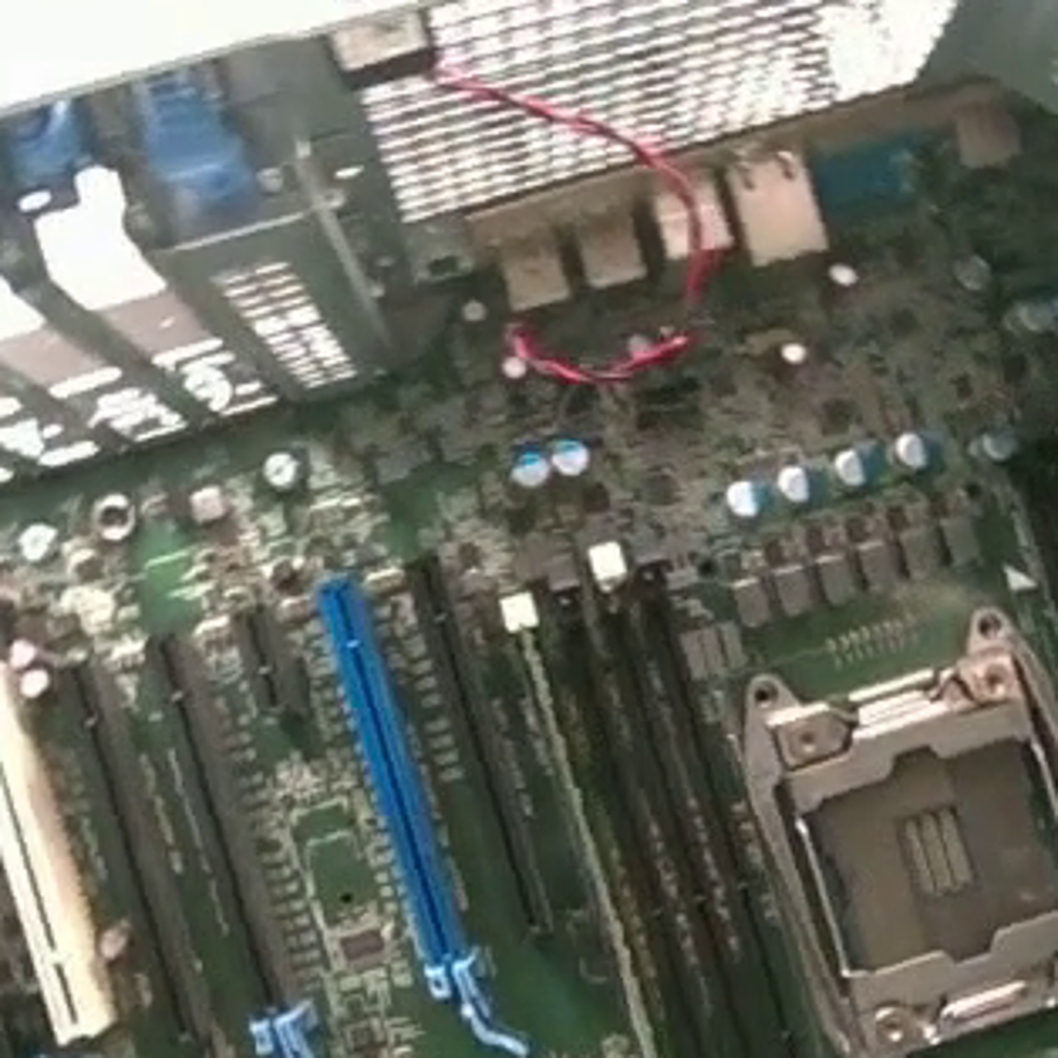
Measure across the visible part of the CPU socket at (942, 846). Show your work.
Actual span ≈ 8.3 cm
Edge pixels: (895, 681), (993, 1021)
Span in the image = sqrt((993 - 895)^2 + (1021 - 681)^2) = 354 px
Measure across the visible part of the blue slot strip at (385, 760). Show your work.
Actual span ≈ 11.0 cm
Edge pixels: (322, 586), (488, 1045)
Span in the image = sqrt((488 - 322)^2 + (1045 - 586)^2) = 488 px
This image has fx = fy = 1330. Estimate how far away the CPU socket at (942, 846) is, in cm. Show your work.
Depth = focal length * actual span / span in the image = 1330 * 8.3 / 354 = 31.2 cm
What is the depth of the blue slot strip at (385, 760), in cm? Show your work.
Depth = focal length * actual span / span in the image = 1330 * 11.0 / 488 = 30.0 cm
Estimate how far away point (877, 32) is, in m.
0.25
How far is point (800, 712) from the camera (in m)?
0.31
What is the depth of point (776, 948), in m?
0.32
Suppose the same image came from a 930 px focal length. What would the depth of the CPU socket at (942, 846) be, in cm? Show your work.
Depth = focal length * actual span / span in the image = 930 * 8.3 / 354 = 21.8 cm
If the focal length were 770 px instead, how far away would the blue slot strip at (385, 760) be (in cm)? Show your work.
Depth = focal length * actual span / span in the image = 770 * 11.0 / 488 = 17.4 cm
